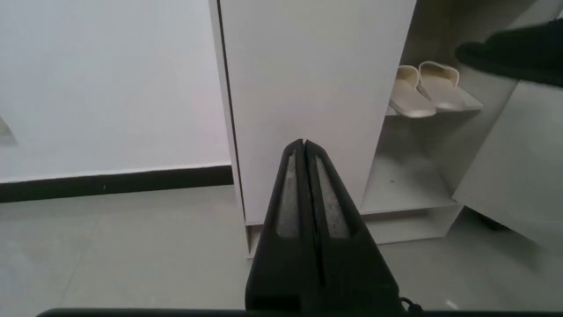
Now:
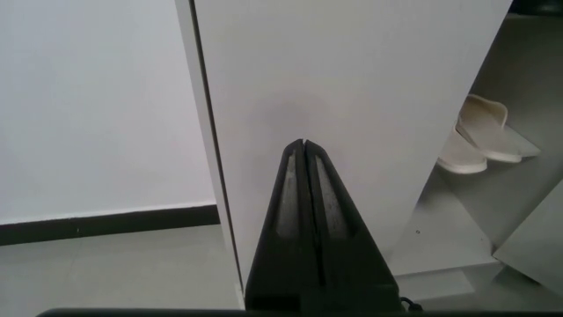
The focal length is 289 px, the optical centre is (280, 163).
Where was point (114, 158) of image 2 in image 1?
[139, 119]
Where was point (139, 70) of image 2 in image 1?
[164, 43]
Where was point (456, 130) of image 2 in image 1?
[417, 89]
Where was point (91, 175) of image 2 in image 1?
[118, 135]
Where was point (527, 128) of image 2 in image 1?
[473, 88]
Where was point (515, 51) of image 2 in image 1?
[464, 29]
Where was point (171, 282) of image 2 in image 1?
[184, 228]
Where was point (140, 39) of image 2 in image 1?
[167, 16]
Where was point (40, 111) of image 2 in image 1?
[83, 76]
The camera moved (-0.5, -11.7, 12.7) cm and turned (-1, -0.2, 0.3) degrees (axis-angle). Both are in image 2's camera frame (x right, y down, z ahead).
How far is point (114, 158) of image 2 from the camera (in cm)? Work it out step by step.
Match in image 1: (139, 119)
Lens distortion: small
With the camera's turn undone = (139, 119) rotated by (1, 0.2, -0.3) degrees = (140, 115)
Parallax in y = 115 - 158 = -43 px
Pixels from centre = 115 - 163 = -48 px
Depth = (focal length · move down - pixels from centre · move ahead) / parallax = (289 · (-11.7) - (-48) · 12.7) / (-43) = (-3381.3 - (-609.6)) / (-43) = -2771.7 / (-43) = 64.5 cm
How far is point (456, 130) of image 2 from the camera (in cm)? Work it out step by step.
Match in image 1: (417, 89)
Lens distortion: small
With the camera's turn undone = (417, 89) rotated by (1, 0.2, -0.3) degrees = (418, 83)
Parallax in y = 83 - 130 = -47 px
Pixels from centre = 83 - 163 = -80 px
Depth = (focal length · move down - pixels from centre · move ahead) / parallax = (289 · (-11.7) - (-80) · 12.7) / (-47) = (-3381.3 - (-1016)) / (-47) = -2365.3 / (-47) = 50.3 cm
